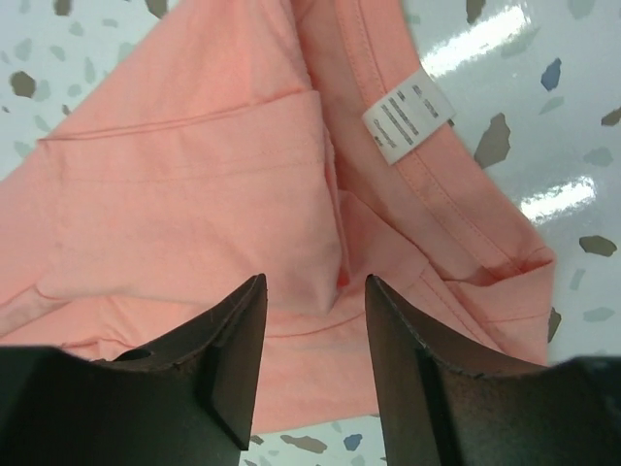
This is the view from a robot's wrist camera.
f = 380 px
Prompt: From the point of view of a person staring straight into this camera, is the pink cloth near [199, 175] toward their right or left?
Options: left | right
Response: right

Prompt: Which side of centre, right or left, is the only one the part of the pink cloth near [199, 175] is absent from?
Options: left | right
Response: right

